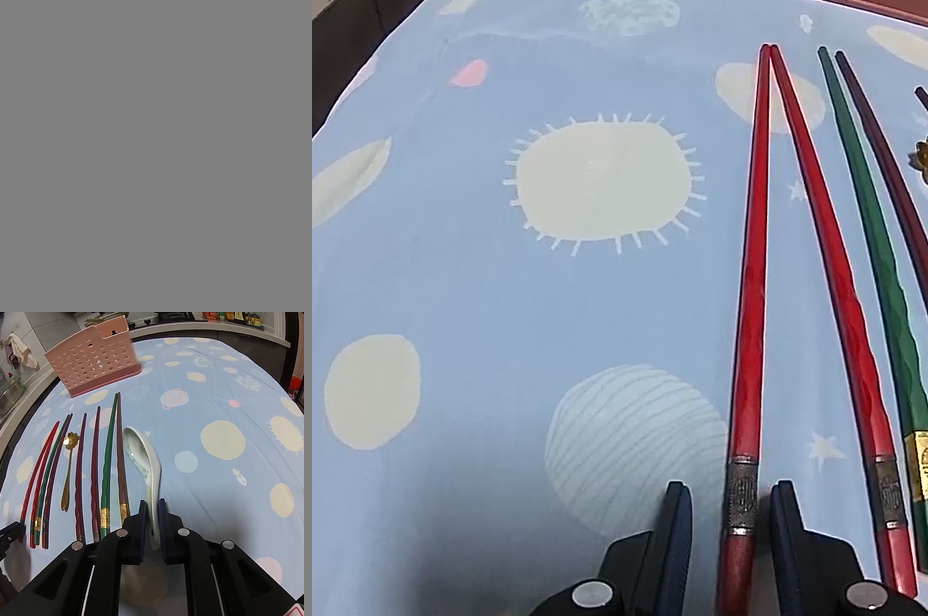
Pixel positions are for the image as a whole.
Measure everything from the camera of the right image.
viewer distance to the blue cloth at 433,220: 169 millimetres
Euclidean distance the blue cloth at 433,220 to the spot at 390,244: 17 millimetres
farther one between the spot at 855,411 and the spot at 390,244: the spot at 390,244
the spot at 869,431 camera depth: 125 millimetres
